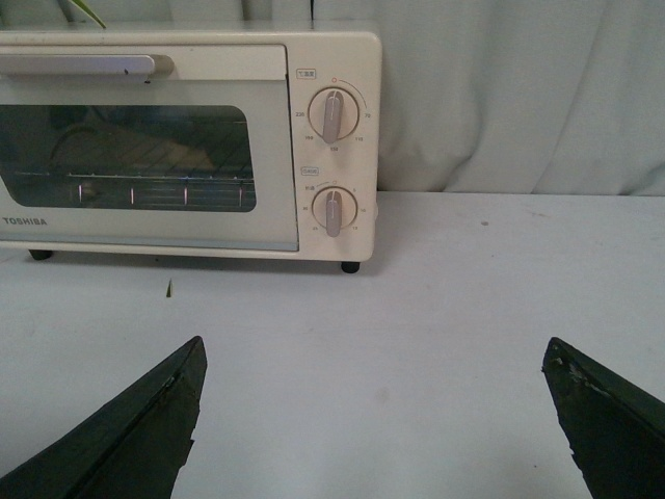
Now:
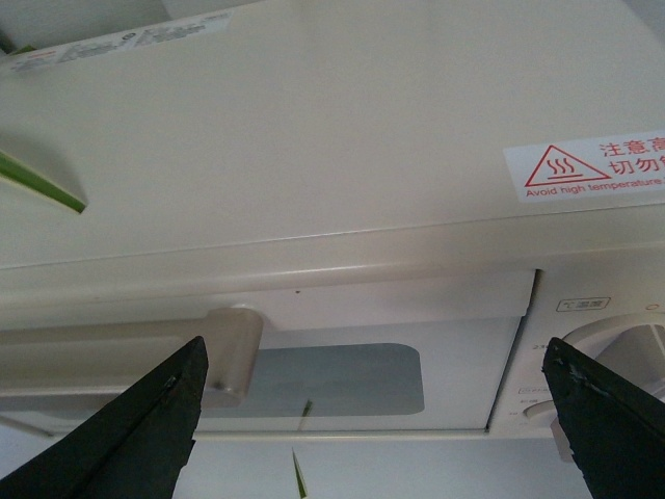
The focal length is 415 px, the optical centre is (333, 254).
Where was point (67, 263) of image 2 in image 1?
[91, 31]
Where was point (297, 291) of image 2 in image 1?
[191, 49]
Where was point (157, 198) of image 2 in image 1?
[141, 27]
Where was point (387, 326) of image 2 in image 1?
[229, 87]
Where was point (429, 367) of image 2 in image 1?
[253, 141]
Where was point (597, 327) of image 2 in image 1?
[317, 93]
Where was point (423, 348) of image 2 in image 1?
[247, 114]
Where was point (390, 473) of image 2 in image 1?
[234, 288]
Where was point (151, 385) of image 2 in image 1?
on the gripper
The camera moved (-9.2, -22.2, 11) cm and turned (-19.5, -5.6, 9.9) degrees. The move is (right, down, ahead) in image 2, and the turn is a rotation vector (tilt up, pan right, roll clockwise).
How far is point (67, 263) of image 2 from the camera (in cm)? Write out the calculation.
In image 1: (91, 31)
Lens distortion: small
With the camera's turn undone = (91, 31) rotated by (19.5, 5.6, -9.9) degrees = (33, -118)
Shift in y = -118 − 263 = -381 px
Pixels from centre = -118 − 254 = -372 px
Depth = (focal length × move down − pixels from centre × move ahead) / shift = (415 × (-22.2) − (-372) × 11) / (-381) = (-9213 − (-4092)) / (-381) = -5121 / (-381) = 13.4 cm
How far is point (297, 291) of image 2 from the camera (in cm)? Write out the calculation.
In image 1: (191, 49)
Lens distortion: small
With the camera's turn undone = (191, 49) rotated by (19.5, 5.6, -9.9) degrees = (151, -123)
Shift in y = -123 − 291 = -414 px
Pixels from centre = -123 − 254 = -377 px
Depth = (focal length × move down − pixels from centre × move ahead) / shift = (415 × (-22.2) − (-377) × 11) / (-414) = (-9213 − (-4147)) / (-414) = -5066 / (-414) = 12.2 cm
